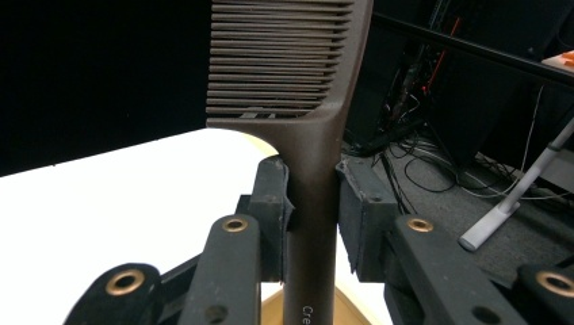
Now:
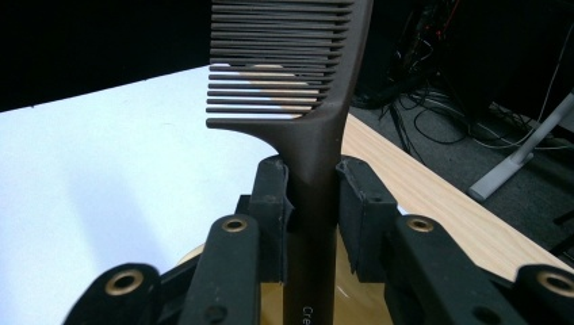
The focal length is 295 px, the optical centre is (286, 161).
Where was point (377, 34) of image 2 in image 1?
[367, 89]
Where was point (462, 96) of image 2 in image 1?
[448, 147]
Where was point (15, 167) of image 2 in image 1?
[35, 225]
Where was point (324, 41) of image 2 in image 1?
moved
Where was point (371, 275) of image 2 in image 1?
on the gripper
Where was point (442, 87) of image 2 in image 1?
[429, 137]
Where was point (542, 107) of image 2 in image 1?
[523, 159]
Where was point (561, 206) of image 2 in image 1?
[551, 256]
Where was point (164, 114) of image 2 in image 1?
[174, 174]
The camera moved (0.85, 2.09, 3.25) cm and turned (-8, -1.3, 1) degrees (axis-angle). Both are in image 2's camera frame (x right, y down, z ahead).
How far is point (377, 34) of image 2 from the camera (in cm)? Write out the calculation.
In image 1: (367, 89)
Lens distortion: small
With the camera's turn undone = (367, 89) rotated by (8, 1.3, -1) degrees = (376, 41)
Disparity in y = 41 - 34 = 7 px, too small to triangulate
Depth by eye ≈ 142.2 cm
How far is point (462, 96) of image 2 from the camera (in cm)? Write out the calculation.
In image 1: (448, 147)
Lens distortion: small
With the camera's turn undone = (448, 147) rotated by (8, 1.3, -1) degrees = (459, 102)
Disparity in y = 102 - 96 = 6 px, too small to triangulate
Depth by eye ≈ 148.6 cm
